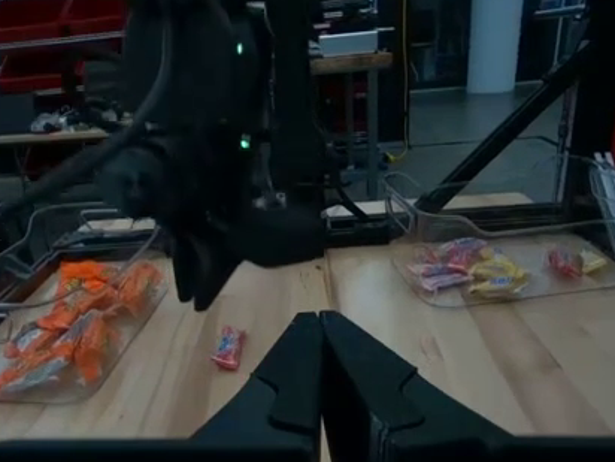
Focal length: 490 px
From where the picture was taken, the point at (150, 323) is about 514 mm away.
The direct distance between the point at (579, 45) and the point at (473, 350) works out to 388 mm.
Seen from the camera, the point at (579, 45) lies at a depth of 590 mm.
